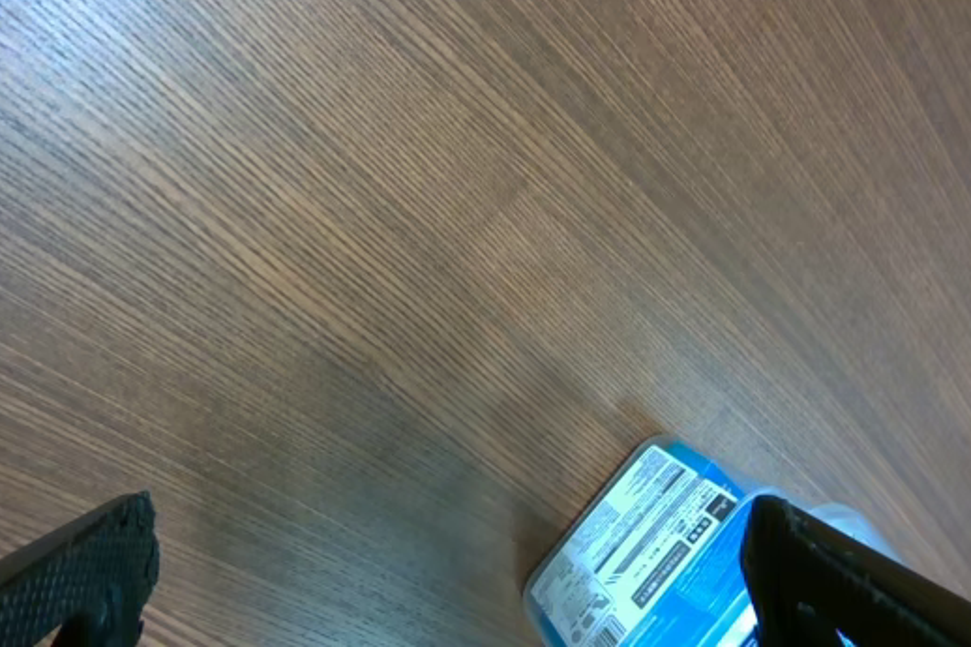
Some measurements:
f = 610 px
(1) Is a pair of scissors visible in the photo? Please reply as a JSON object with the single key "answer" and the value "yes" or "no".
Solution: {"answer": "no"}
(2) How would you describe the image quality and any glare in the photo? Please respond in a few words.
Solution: Slightly soft, with glare at upper left.
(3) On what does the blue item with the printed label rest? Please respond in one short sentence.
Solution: The blue item rests on a brown wood-grain surface.
(4) Are my fingertips within 31 centimeters of the blue box at (649, 542)? (Y/N)
Solution: Y
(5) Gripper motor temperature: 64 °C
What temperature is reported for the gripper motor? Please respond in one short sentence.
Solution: The reported gripper motor temperature is 64 °C.
